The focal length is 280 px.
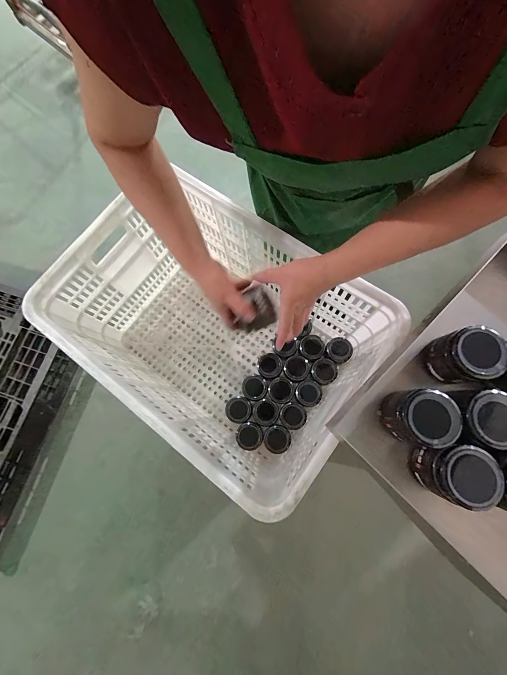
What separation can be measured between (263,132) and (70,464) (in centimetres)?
120.6

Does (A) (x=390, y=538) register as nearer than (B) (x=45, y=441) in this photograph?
Yes

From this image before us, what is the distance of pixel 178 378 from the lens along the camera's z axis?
772 mm

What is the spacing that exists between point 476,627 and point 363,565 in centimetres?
38.7

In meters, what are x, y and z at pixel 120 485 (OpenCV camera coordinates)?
(-0.487, 0.541, 1.005)

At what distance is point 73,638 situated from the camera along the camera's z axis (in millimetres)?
902

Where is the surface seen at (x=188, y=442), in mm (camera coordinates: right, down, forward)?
(-109, 177, 462)

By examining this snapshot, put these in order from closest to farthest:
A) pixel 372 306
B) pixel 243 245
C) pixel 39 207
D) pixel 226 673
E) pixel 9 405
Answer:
pixel 372 306 → pixel 243 245 → pixel 226 673 → pixel 9 405 → pixel 39 207

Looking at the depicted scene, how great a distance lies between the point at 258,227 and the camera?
1.760 ft

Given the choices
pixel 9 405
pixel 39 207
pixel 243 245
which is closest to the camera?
pixel 243 245

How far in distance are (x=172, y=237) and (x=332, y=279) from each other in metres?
0.245

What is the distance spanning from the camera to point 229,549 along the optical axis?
0.932 m

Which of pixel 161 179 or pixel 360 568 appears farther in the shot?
pixel 360 568

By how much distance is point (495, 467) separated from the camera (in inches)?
11.89

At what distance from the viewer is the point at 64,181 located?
1.375 m

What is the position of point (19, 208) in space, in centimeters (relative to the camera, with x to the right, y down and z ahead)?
(-114.5, -63.0, 134.5)

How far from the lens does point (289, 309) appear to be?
1.379 ft

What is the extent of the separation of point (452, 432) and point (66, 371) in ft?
4.232

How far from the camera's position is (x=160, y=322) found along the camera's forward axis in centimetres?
81.2

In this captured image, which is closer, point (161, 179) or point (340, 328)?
point (161, 179)

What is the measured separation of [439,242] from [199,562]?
1.125 m

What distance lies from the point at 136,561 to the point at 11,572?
17.46 inches

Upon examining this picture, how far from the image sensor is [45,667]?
854 mm
